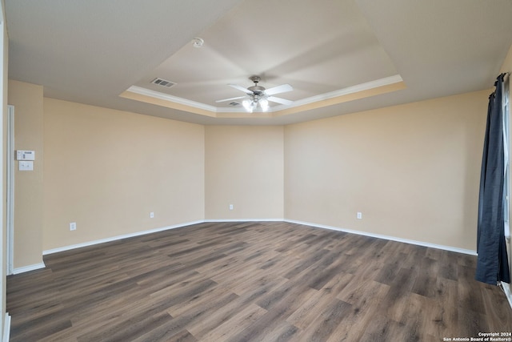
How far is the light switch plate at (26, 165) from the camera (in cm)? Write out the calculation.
Endpoints: (18, 165), (33, 165)
True size ≈ 19.6 cm
Apparent size = 33 - 18 = 15 px
Focal length ≈ 220 px
Depth = focal length × true size / apparent size = 220 × 19.6 / 15 = 287.5 cm
